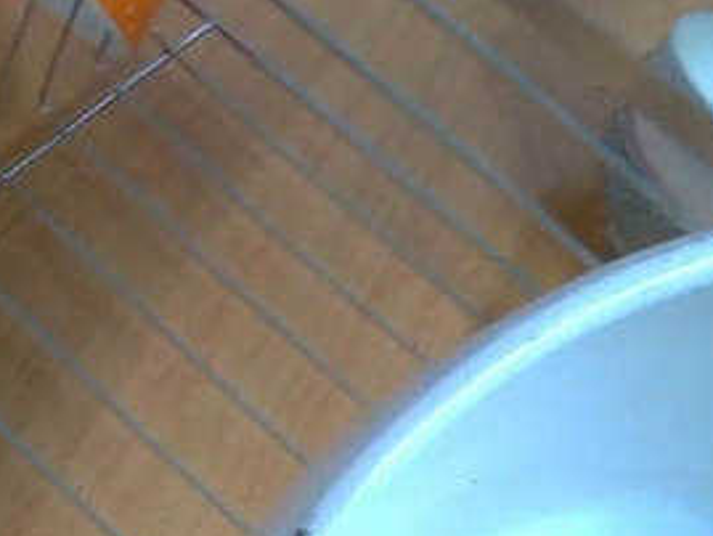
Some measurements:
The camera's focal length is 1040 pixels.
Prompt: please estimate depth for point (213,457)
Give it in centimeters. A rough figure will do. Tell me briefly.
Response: The distance between the lens and point (213,457) is 32 centimeters.

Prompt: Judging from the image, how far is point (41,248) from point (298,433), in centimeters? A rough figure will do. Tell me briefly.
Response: A string stretched from point (41,248) to point (298,433) would measure 11 centimeters.

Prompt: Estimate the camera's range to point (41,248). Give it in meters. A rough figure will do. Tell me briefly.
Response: Relative to the camera, point (41,248) sits at a depth of 0.34 meters.

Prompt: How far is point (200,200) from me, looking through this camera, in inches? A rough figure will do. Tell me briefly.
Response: From where the picture was taken, point (200,200) is about 15 inches away.

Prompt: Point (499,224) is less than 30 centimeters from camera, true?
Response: No

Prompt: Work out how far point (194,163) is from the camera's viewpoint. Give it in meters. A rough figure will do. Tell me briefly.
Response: Seen from the camera, point (194,163) lies at a depth of 0.38 meters.

